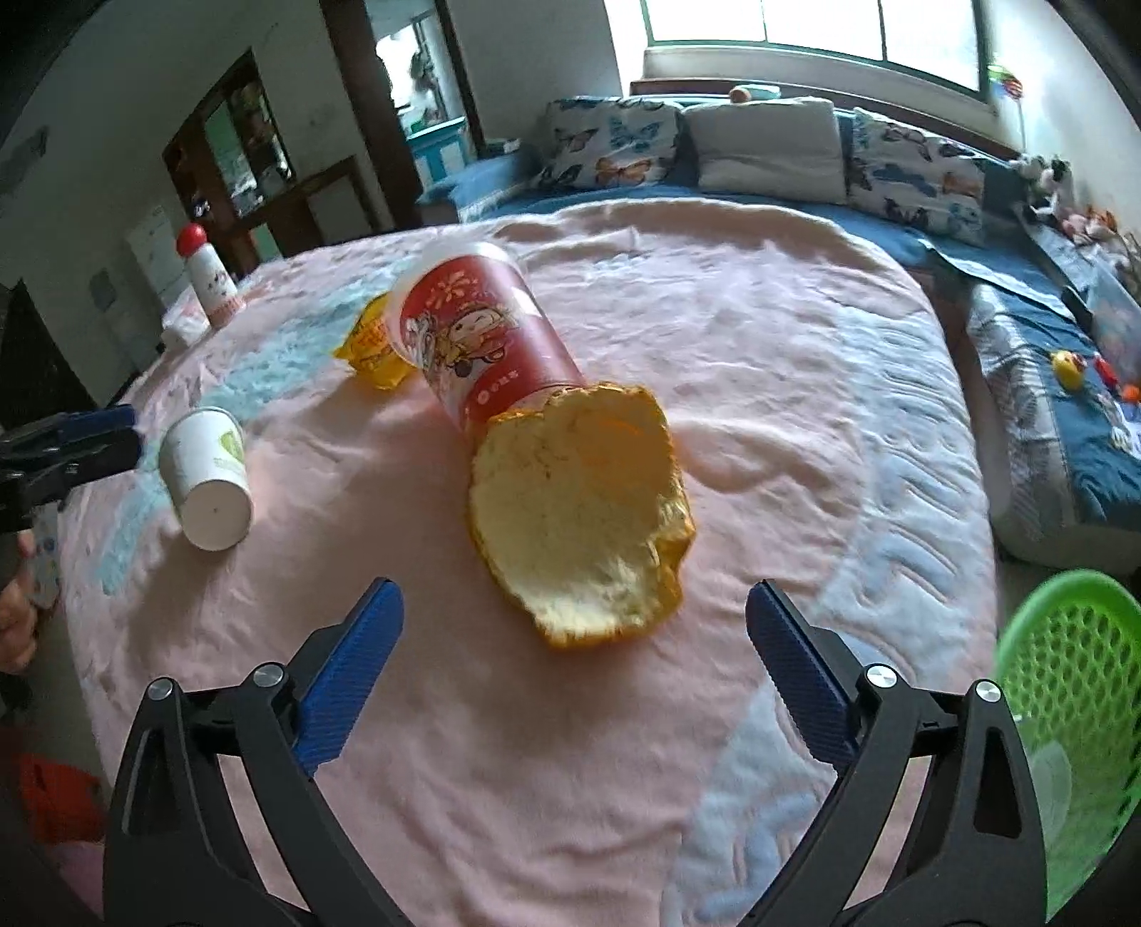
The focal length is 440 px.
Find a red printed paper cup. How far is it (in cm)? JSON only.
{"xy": [465, 316], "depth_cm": 18.7}
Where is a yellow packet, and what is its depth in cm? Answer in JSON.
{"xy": [366, 349], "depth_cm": 27.3}
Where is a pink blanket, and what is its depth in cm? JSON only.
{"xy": [508, 780], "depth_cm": 12.1}
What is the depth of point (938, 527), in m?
0.147
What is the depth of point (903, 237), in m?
0.991
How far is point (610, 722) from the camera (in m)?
0.131
